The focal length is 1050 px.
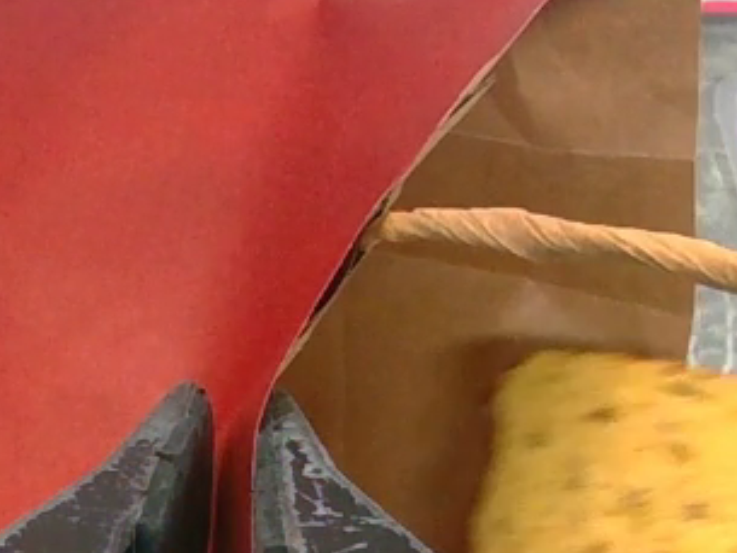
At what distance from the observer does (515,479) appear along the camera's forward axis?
0.276m

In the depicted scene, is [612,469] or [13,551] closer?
[13,551]

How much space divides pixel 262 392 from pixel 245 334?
0.059 feet

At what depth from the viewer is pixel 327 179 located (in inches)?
6.49

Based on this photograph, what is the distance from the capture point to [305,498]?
99mm

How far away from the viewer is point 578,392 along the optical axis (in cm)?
27.4

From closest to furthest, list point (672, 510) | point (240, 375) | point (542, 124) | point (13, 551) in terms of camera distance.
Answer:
point (13, 551), point (240, 375), point (672, 510), point (542, 124)

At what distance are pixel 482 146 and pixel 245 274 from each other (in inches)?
4.81

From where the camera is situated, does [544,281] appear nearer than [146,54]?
No

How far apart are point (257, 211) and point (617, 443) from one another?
0.131 metres

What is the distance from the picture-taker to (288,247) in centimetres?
15.8

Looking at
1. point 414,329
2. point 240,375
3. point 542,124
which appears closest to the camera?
point 240,375

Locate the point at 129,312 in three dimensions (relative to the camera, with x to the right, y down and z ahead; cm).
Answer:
(-3.9, 0.6, 16.5)

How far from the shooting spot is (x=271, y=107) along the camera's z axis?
183 millimetres

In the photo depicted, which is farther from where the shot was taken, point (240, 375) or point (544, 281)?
point (544, 281)

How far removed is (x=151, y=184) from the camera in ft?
0.595

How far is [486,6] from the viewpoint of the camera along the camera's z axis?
18.4 centimetres

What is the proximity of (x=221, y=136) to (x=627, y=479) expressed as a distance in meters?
0.133

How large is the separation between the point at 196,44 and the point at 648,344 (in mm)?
157

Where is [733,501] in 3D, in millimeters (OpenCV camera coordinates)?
(80, 49, 237)

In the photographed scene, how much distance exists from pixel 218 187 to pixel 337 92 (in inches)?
1.01

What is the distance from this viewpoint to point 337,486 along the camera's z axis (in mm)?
104

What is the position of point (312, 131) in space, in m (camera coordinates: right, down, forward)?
(-0.010, -0.024, 0.174)
